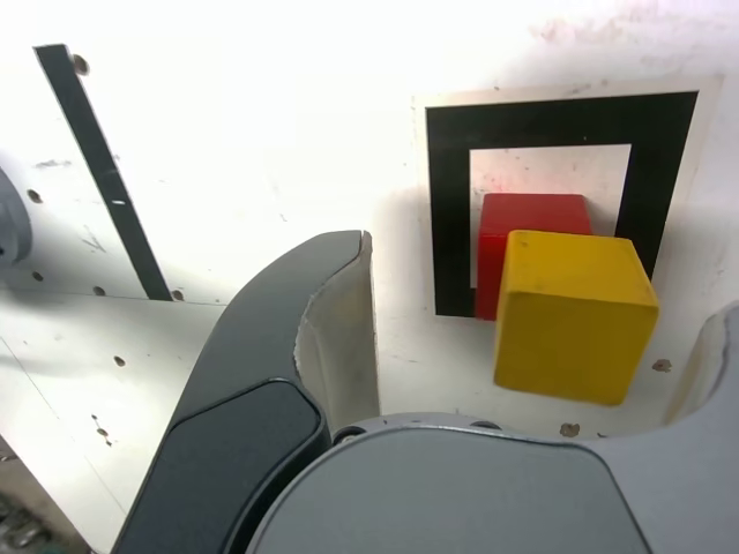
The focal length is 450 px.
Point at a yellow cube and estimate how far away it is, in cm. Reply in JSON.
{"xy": [572, 319], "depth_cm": 13.1}
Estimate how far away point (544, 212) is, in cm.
17.8
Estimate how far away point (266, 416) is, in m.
0.069
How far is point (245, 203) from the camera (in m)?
0.234
